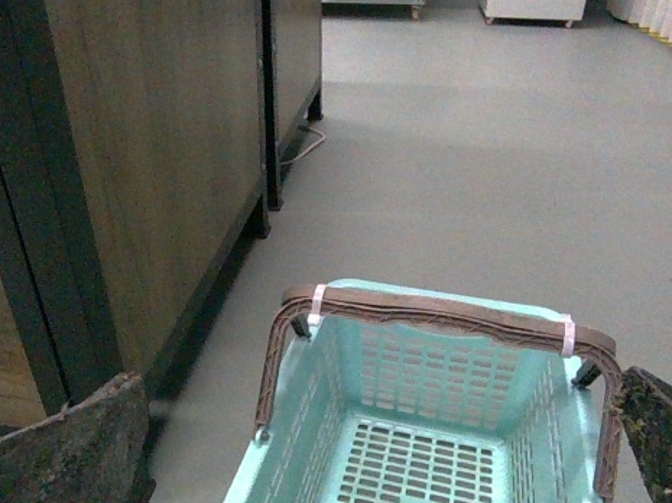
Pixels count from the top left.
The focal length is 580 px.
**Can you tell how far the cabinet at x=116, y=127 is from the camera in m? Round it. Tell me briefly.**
0.55m.

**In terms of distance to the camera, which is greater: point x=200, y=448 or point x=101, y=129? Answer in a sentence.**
Point x=200, y=448 is further away.

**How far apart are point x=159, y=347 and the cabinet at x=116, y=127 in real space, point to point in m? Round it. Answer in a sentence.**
The distance is about 0.29m.

